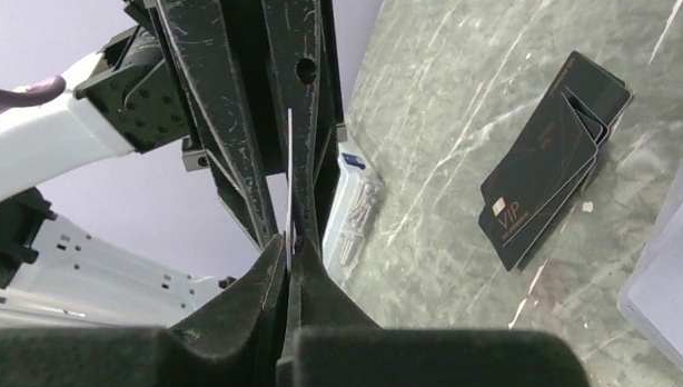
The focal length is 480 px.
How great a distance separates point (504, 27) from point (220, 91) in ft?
0.92

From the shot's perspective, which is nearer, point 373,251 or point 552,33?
point 552,33

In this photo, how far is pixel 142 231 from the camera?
2.596ft

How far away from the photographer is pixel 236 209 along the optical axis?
0.21 m

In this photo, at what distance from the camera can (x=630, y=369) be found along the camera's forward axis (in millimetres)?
218

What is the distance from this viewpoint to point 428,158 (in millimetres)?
446

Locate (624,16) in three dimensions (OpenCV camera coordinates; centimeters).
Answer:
(15.2, -9.6, 26.5)

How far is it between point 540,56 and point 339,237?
29.3 centimetres

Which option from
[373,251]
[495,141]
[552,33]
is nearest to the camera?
[552,33]

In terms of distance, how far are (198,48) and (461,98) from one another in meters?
0.29

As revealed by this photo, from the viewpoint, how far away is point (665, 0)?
243 millimetres

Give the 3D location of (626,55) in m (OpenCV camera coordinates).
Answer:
(0.149, -0.072, 0.258)

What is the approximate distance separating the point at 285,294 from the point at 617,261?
0.20 m

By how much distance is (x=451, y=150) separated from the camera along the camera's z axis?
1.345 feet

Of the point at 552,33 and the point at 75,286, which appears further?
the point at 75,286

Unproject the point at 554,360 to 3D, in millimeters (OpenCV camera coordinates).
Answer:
(14, 11, 33)

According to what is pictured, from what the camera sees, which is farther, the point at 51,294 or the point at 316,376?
the point at 51,294

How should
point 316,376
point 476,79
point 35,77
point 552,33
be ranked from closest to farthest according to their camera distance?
point 316,376
point 552,33
point 476,79
point 35,77

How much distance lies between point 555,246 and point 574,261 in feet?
0.05

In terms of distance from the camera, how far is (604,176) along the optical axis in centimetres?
25.6

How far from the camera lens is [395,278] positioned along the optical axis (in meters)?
0.46

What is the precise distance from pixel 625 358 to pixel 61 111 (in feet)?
1.09

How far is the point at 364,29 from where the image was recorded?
725 millimetres
